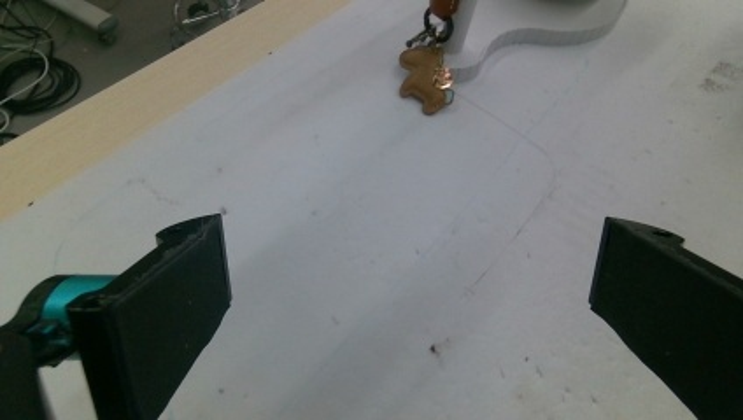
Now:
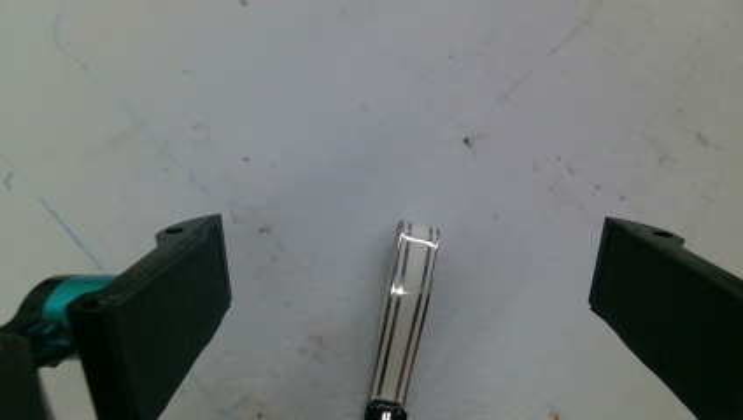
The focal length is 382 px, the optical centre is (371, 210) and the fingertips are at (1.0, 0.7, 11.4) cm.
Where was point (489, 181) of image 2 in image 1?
[457, 394]
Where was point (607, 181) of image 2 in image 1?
[577, 381]
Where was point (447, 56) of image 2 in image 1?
[414, 252]
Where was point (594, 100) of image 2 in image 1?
[561, 285]
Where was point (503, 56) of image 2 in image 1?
[469, 244]
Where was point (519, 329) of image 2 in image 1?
out of view
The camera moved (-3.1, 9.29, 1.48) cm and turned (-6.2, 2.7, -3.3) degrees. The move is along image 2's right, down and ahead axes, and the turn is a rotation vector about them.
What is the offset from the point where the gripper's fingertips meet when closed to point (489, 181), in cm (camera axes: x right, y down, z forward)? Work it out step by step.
In image 1: (457, 394)
Lens distortion: small
Without the rotation = (457, 394) rotated by (6.2, -2.7, 3.3) degrees = (426, 348)
Shift in y = 348 - 181 = 167 px
Pixels from centre = 348 - 210 = 138 px
Depth = (focal length · move down - pixels from centre · move ahead) / shift = (382 · 9.29 - 138 · 1.48) / 167 = (3548.78 - 204.24) / 167 = 3344.54 / 167 = 20.0 cm
Right of the camera = (x - centre x) · depth / focal length = (489 - 371) · 20.0 / 382 = 6.2 cm
Down from the camera = (y - centre y) · depth / focal length = (181 - 210) · 20.0 / 382 = -1.5 cm
Offset = (right, down, depth) - fingertips = (6.2, -1.5, 20.0) - (1.0, 0.7, 11.4) = (5.2, -2.2, 8.6) cm
If I closed now, would that point be between the fingertips? no
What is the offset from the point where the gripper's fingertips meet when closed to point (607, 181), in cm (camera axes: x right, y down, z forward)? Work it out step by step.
In image 1: (577, 381)
Lens distortion: small
Without the rotation = (577, 381) rotated by (6.2, -2.7, 3.3) degrees = (538, 340)
Shift in y = 340 - 181 = 159 px
Pixels from centre = 340 - 210 = 130 px
Depth = (focal length · move down - pixels from centre · move ahead) / shift = (382 · 9.29 - 130 · 1.48) / 159 = (3548.78 - 192.4) / 159 = 3356.38 / 159 = 21.1 cm
Right of the camera = (x - centre x) · depth / focal length = (607 - 371) · 21.1 / 382 = 13.0 cm
Down from the camera = (y - centre y) · depth / focal length = (181 - 210) · 21.1 / 382 = -1.6 cm
Offset = (right, down, depth) - fingertips = (13.0, -1.6, 21.1) - (1.0, 0.7, 11.4) = (12.0, -2.3, 9.7) cm
If I closed now, would that point be between the fingertips? no
